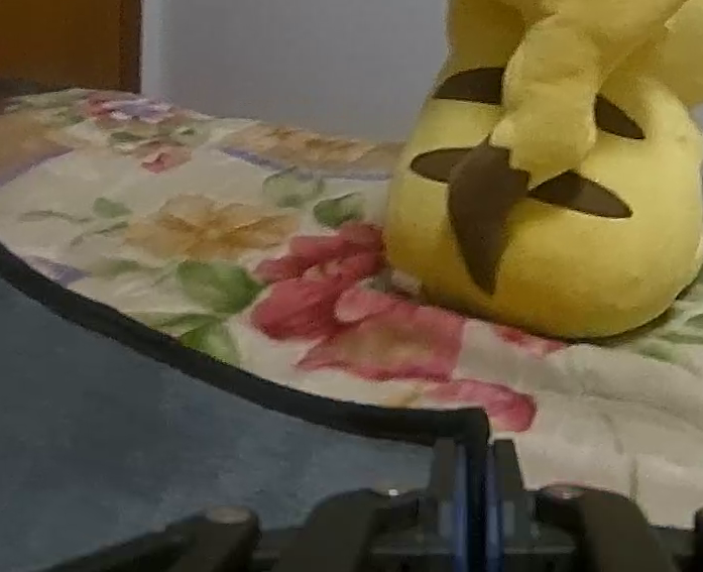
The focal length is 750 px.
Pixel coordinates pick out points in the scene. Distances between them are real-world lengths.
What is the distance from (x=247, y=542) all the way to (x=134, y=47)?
194.6cm

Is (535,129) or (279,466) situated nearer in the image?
(279,466)

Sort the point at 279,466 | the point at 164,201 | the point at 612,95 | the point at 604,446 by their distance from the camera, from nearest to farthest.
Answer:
the point at 279,466, the point at 604,446, the point at 612,95, the point at 164,201

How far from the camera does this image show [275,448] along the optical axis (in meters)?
0.18

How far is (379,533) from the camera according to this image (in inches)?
3.62

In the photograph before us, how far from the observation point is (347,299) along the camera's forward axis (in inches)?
20.27

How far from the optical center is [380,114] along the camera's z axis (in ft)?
5.33

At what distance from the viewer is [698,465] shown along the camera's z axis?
1.212 feet

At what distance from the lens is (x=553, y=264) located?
0.46 meters

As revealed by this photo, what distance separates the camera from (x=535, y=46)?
16.50 inches

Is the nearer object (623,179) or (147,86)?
(623,179)

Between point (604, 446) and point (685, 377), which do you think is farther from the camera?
point (685, 377)

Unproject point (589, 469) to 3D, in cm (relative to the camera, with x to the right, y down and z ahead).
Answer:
(12.2, 9.6, 36.6)

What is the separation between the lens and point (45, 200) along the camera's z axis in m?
0.67

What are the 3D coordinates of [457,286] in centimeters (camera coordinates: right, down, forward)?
(7.1, 0.0, 49.8)

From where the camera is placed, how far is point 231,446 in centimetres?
18.2

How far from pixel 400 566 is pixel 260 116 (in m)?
1.76

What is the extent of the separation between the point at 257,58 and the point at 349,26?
262 millimetres

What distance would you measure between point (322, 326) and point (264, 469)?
32.4 cm

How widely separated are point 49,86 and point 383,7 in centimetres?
80.5

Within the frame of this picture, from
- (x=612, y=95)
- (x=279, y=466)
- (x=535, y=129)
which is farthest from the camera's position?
(x=612, y=95)

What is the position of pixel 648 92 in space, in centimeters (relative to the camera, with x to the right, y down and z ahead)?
(20.0, -13.4, 47.1)

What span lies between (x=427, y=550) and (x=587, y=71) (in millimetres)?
383
